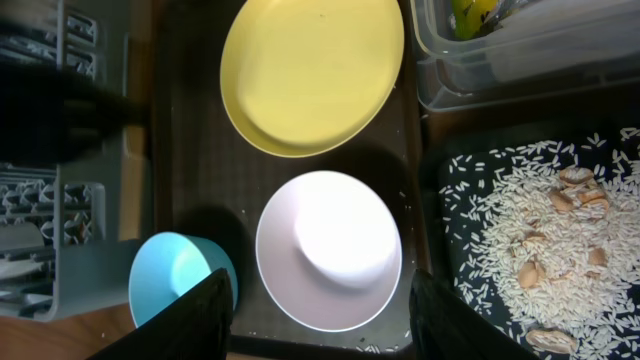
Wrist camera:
Imagine the robot picked up the light blue bowl near (x=178, y=259) and placed it at the black tray near (x=565, y=129). Would it have moved the object closer to the camera or farther from the camera?
Closer.

Should the gripper move up or down in the image if it needs to get away from the round yellow plate near (x=310, y=66)?
Down.

Ignoring left and right, is the black tray near (x=565, y=129) up or down from the round yellow plate near (x=310, y=66) in the picture?
Down.

If the gripper picked up the brown tray near (x=218, y=178), would it bring it closer to the camera or farther from the camera to place it at the black tray near (x=565, y=129)?
Closer.

I need the brown tray near (x=218, y=178) at the black tray near (x=565, y=129). Do I move it left or right in the picture?
Right.

Horizontally in the photo, is the path from the black tray near (x=565, y=129) to the light blue bowl near (x=178, y=259) to the right or to the left?
Left.

quick one: does the light blue bowl near (x=178, y=259) move right or left to get to the round yellow plate near (x=310, y=66)?
Right.

